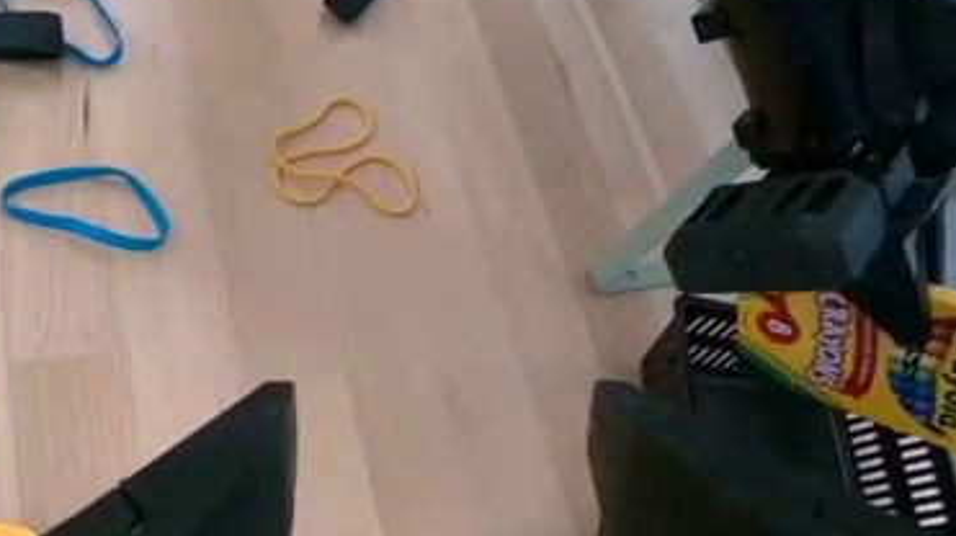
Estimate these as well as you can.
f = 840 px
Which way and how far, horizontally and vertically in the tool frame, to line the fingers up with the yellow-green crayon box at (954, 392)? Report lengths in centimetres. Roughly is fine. It's 20 cm to the right and 9 cm down.
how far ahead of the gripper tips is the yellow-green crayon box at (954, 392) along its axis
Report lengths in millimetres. Around 178 mm to go.
